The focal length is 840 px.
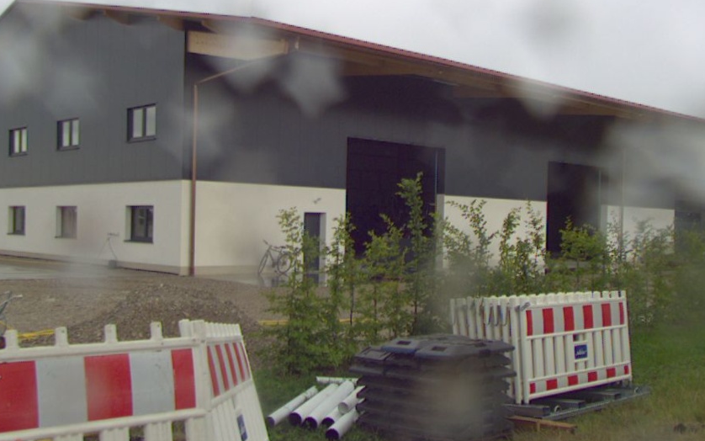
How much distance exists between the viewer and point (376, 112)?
3332 centimetres

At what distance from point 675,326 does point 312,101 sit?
19.9 meters

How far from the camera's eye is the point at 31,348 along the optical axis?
11972 millimetres

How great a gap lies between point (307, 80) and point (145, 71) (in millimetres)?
5906

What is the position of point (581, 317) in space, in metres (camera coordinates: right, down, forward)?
(2.42, 1.00, 9.10)

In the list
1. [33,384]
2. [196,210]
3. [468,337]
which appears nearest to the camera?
[468,337]

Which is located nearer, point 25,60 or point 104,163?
point 104,163

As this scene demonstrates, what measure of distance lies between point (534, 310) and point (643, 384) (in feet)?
6.49

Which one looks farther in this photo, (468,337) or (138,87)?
(138,87)

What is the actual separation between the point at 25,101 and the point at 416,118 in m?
17.0

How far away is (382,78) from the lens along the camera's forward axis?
110 feet

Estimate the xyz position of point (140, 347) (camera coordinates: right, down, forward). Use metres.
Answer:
(-3.10, 1.78, 11.94)

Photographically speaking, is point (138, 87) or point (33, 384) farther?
point (138, 87)

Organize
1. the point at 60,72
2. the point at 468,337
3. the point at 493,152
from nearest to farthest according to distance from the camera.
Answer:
the point at 468,337, the point at 60,72, the point at 493,152

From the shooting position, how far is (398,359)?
7622mm

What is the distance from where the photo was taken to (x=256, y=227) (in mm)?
29090

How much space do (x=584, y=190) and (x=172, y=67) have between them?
5855 cm

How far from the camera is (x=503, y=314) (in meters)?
8.55

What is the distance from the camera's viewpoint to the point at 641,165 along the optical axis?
48.6 m

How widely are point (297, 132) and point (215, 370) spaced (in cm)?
1976

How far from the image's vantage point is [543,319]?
8.59m

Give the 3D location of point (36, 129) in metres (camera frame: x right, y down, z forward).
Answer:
(-13.60, -3.78, 35.03)

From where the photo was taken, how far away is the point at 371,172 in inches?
2553
